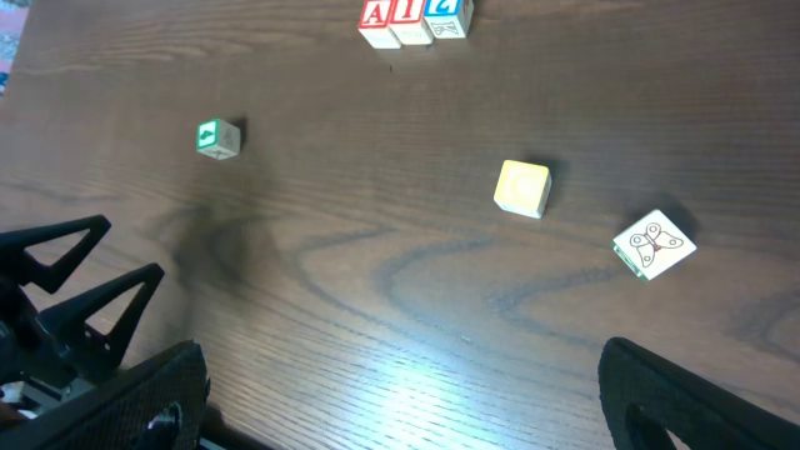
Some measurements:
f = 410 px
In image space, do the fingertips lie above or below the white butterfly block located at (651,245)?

In the picture, the fingertips are below the white butterfly block located at (651,245).

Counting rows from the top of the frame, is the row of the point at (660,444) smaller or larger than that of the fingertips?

The row number is larger for the point at (660,444).

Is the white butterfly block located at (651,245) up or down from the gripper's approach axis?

In the gripper's own frame, the vertical direction toward the white butterfly block located at (651,245) is down.

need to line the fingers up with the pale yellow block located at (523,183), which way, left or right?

It's right for the pale yellow block located at (523,183).

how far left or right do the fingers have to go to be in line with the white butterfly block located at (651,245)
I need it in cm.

Approximately 14 centimetres right.

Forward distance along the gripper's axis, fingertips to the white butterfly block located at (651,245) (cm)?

I'd say 13 centimetres.

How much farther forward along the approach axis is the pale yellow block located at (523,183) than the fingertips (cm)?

Still 18 centimetres.

